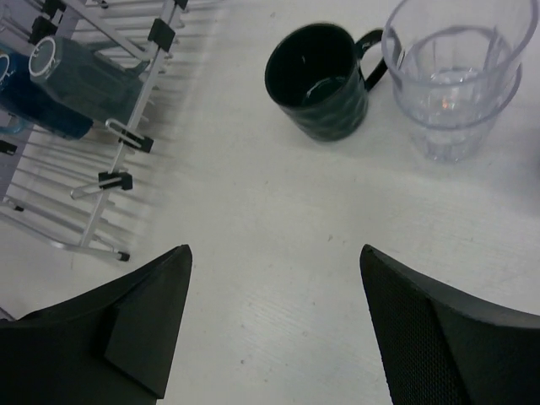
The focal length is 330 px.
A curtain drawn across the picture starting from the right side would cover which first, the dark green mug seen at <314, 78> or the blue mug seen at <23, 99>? the dark green mug
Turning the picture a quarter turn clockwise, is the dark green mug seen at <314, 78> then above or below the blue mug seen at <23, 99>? below
